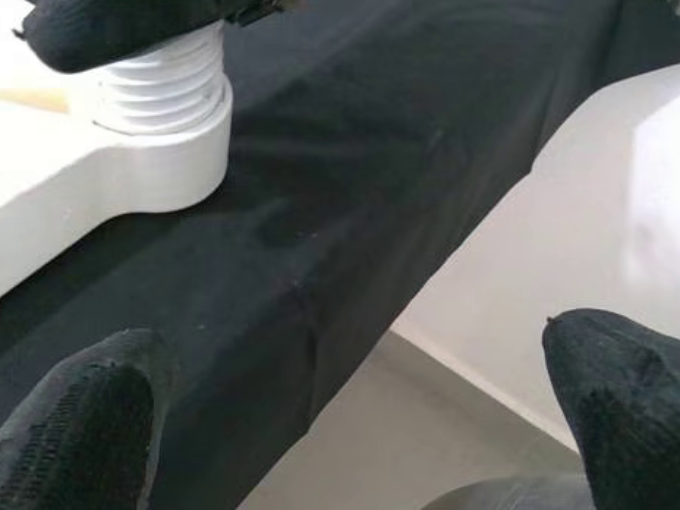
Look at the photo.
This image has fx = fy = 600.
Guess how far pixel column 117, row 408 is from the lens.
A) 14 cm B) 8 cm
B
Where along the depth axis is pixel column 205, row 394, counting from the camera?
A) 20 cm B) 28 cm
A
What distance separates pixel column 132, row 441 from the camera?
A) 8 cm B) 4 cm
A
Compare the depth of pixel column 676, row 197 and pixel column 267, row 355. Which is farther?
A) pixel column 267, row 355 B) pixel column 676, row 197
B
